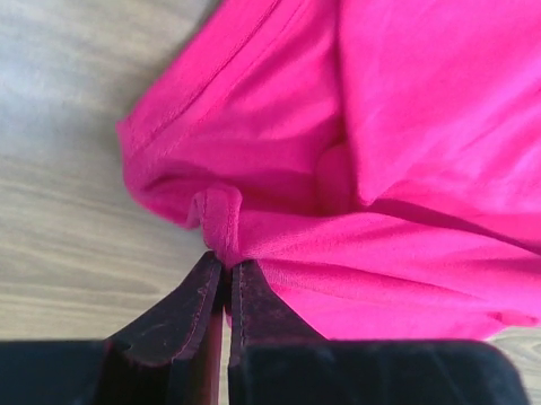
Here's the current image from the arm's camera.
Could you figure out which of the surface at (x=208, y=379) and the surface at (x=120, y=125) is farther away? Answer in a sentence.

In terms of distance to the camera, between the surface at (x=208, y=379) and the surface at (x=120, y=125) the larger belongs to the surface at (x=120, y=125).

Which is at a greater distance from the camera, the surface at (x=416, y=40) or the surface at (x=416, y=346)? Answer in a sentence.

Of the surface at (x=416, y=40) and the surface at (x=416, y=346), the more remote from the camera is the surface at (x=416, y=40).

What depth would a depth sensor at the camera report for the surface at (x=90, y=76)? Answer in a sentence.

In camera coordinates, the surface at (x=90, y=76) has a depth of 0.157 m.

